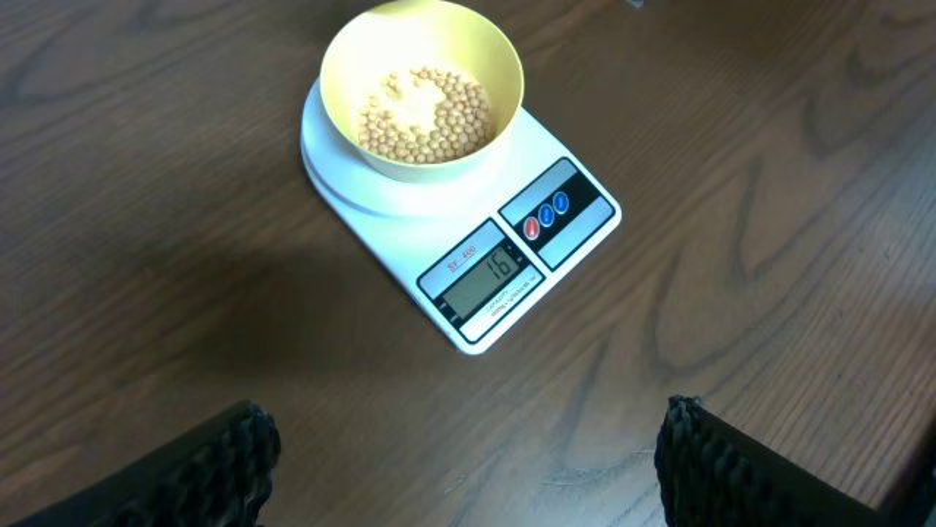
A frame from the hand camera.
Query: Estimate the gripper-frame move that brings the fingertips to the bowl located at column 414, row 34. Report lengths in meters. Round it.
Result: 0.04m to the left; 0.07m up; 0.28m forward
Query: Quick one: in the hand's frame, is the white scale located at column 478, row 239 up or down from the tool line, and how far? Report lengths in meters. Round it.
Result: 0.05m down
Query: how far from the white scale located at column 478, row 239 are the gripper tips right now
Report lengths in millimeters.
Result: Around 227mm
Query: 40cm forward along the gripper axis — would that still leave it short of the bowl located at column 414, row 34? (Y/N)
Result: N
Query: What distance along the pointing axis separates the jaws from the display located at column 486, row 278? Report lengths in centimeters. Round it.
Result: Around 20cm
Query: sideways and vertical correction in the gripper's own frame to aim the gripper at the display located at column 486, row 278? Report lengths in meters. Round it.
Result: 0.01m to the right; 0.07m down
